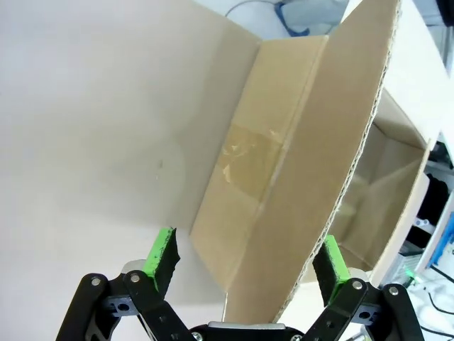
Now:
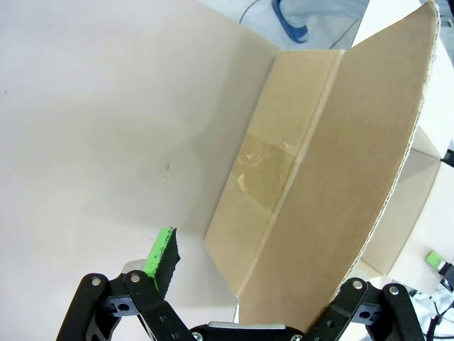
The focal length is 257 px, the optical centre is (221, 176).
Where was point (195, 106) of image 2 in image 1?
[178, 101]
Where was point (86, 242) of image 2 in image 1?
[72, 241]
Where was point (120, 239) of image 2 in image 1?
[106, 237]
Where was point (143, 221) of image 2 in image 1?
[128, 218]
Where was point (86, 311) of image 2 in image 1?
on the gripper
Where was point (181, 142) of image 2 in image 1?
[165, 137]
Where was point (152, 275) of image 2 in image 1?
on the gripper
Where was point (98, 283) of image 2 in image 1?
on the gripper
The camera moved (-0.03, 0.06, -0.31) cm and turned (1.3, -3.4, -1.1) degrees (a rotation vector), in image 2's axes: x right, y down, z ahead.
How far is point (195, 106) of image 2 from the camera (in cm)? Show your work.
Same point in image 1: (178, 101)
Lens distortion: small
With the camera's turn undone = (178, 101) rotated by (-1.3, 3.4, 1.1) degrees = (195, 107)
Disparity in y = 107 - 106 = 1 px, too small to triangulate
Estimated depth ~ 26.9 cm
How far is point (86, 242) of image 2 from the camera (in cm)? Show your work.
Same point in image 1: (72, 241)
Lens distortion: too large to triangulate
Estimated depth ~ 24.0 cm
